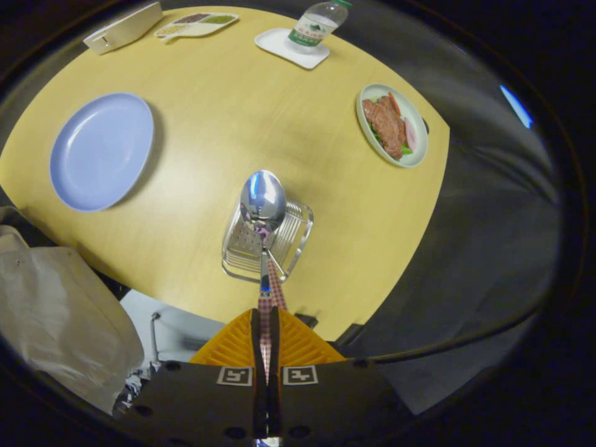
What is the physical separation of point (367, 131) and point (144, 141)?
35.7 cm

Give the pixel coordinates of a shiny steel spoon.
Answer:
(262, 200)

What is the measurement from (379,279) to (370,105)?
0.41 meters

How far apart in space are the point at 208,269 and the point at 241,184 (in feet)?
0.53

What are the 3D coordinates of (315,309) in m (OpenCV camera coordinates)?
(0.040, 0.195, 0.372)

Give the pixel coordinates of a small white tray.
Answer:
(277, 43)

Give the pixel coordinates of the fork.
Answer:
[275, 282]

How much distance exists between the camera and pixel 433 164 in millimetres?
410

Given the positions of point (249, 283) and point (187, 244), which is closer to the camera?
point (187, 244)

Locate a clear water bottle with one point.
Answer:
(316, 25)

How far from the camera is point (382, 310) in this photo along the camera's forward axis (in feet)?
1.82

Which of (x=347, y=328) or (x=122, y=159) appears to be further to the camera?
(x=347, y=328)

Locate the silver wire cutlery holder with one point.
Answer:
(294, 239)

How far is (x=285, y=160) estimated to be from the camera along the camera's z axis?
29.8 cm

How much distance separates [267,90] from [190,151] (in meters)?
0.17

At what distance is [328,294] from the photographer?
373mm

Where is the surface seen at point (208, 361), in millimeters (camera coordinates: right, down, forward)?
(-39, 74, 67)

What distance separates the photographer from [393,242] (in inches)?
15.74

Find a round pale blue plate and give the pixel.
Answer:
(102, 151)

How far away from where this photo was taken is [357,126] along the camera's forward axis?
32.6cm

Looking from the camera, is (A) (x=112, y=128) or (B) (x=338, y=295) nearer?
(A) (x=112, y=128)

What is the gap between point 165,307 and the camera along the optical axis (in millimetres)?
871

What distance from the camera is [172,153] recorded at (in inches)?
9.40
